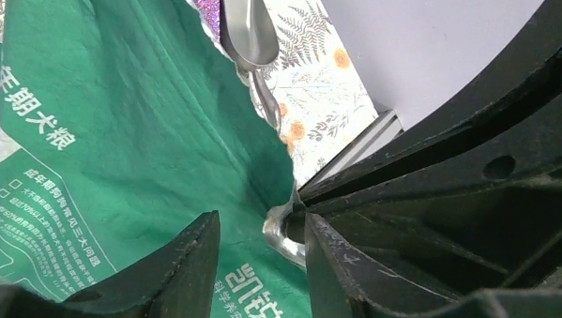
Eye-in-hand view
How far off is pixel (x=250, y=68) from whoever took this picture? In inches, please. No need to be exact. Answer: 21
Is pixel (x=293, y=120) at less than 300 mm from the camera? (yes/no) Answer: no
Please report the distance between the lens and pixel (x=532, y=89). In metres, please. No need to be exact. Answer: 0.12
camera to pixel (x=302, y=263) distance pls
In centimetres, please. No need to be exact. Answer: 16
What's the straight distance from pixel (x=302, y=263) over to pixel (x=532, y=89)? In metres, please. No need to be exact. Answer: 0.10
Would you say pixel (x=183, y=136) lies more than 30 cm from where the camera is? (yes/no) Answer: no
